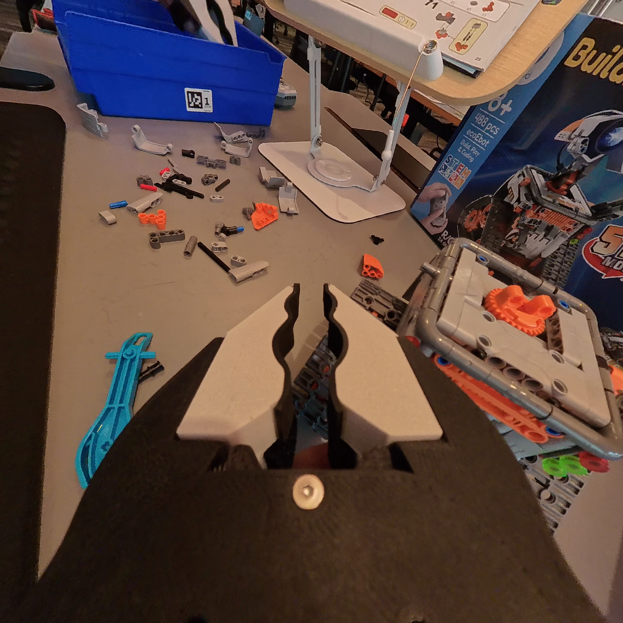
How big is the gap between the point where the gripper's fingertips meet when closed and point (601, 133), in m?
0.291

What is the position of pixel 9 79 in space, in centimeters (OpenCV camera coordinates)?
(-41.5, -31.9, 36.0)

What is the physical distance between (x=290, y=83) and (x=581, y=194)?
801 millimetres

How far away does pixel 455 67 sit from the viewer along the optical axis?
24.8 centimetres

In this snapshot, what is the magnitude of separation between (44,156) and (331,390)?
37.9 centimetres

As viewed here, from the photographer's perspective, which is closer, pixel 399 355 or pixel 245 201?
pixel 399 355

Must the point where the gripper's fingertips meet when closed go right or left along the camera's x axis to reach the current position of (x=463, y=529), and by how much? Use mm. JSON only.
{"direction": "right", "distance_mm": 26}

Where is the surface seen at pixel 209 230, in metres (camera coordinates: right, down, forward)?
(-0.110, -0.087, 0.282)

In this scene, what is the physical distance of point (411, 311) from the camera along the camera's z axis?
0.449 feet

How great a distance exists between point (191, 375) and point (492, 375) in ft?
0.353

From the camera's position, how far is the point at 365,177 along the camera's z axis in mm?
447

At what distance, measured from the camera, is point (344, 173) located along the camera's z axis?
421 millimetres

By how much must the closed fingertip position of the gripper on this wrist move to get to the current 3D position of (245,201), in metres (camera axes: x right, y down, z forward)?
(-0.084, -0.125, 0.180)

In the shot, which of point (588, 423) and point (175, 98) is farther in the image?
point (175, 98)

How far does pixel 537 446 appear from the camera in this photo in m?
0.114

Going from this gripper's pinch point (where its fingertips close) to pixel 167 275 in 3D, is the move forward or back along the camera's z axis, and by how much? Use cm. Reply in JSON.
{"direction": "forward", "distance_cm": 8.1}

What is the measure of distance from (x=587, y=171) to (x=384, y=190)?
0.253 m

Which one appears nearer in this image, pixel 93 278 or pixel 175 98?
pixel 93 278

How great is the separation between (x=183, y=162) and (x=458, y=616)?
1.451 ft

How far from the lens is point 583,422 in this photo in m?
0.104

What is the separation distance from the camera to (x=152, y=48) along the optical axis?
33.9cm

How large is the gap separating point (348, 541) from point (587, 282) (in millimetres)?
320

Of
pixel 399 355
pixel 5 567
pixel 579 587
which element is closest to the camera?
pixel 579 587

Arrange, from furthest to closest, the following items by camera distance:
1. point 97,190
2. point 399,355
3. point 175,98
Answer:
1. point 175,98
2. point 97,190
3. point 399,355

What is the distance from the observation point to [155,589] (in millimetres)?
39

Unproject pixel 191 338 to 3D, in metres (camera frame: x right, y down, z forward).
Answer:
(-0.093, 0.021, 0.203)

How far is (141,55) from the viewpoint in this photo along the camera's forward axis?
33.9 centimetres
